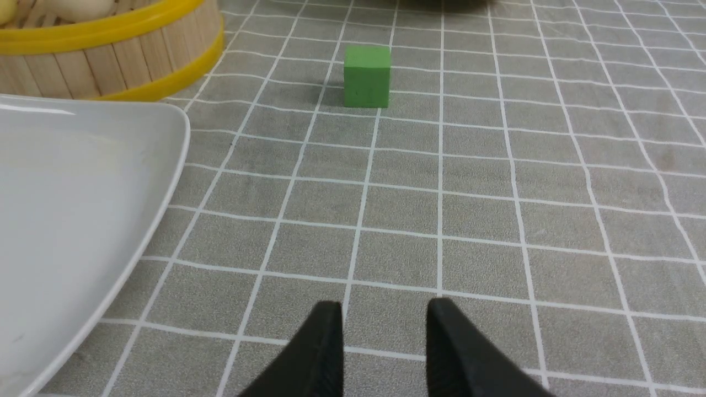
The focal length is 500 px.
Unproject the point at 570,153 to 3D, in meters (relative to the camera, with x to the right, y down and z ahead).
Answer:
(0.145, -0.034, 0.333)

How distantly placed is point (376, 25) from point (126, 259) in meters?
0.33

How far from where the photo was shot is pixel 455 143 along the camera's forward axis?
1.107ft

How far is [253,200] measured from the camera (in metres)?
0.29

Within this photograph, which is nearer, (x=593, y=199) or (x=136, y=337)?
(x=136, y=337)

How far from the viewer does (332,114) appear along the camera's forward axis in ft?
1.18

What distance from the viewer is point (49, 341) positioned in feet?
0.72

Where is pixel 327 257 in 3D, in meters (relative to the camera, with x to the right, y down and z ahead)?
(-0.013, 0.028, 0.261)

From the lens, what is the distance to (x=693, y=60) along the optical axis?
436 mm

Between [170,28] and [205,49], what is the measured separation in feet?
0.14

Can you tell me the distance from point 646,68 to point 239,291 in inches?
15.21

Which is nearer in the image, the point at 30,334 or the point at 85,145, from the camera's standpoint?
the point at 30,334

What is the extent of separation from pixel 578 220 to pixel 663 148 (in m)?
0.11

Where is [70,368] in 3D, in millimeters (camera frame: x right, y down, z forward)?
(-120, 70, 214)

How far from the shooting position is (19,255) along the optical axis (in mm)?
253

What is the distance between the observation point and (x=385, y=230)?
27.7 cm

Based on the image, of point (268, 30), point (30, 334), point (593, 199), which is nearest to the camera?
point (30, 334)

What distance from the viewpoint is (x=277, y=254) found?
26.2 centimetres

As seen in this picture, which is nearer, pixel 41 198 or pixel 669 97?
pixel 41 198

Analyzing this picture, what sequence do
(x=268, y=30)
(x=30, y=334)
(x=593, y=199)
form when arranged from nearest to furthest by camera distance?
1. (x=30, y=334)
2. (x=593, y=199)
3. (x=268, y=30)

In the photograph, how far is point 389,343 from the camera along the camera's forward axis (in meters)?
0.23

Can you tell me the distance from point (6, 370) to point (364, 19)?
0.40m

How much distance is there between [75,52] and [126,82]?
36mm
